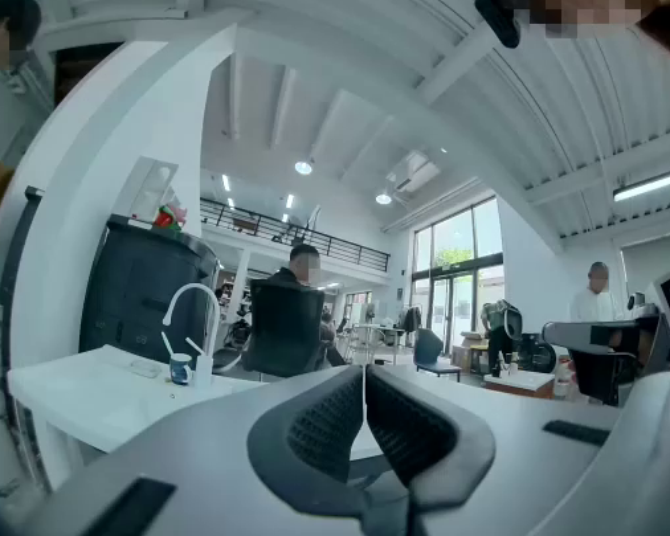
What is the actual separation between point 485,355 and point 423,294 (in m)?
3.048

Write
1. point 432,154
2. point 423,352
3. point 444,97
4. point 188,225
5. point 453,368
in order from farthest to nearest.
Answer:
point 432,154 > point 188,225 > point 423,352 > point 453,368 > point 444,97

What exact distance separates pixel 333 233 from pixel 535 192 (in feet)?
19.815

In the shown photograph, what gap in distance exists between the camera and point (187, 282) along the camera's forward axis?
859mm

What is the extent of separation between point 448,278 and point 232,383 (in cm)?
600.0

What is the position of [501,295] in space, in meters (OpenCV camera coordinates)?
(3.945, 0.680, 3.827)

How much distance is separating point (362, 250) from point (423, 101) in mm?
6313

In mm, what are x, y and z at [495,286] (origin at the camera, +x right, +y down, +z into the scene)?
(3935, 466, 4011)

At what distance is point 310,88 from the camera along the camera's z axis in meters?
4.049

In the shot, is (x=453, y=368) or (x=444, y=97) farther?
(x=453, y=368)

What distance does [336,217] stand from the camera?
7181 mm

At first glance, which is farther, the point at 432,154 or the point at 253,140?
the point at 253,140

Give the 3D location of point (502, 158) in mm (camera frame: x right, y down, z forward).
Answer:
(1790, -1228, 1582)

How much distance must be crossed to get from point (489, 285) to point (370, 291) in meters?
4.527

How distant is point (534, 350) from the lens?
7.139ft

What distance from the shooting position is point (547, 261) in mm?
2757

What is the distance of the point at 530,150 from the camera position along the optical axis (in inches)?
52.70

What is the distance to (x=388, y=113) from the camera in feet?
4.355

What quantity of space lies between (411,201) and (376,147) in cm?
224.8

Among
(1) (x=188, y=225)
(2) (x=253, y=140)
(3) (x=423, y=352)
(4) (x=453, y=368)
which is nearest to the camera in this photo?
(4) (x=453, y=368)

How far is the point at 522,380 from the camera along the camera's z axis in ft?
3.399

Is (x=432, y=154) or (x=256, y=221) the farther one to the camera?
(x=256, y=221)

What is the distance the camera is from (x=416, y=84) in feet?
4.027
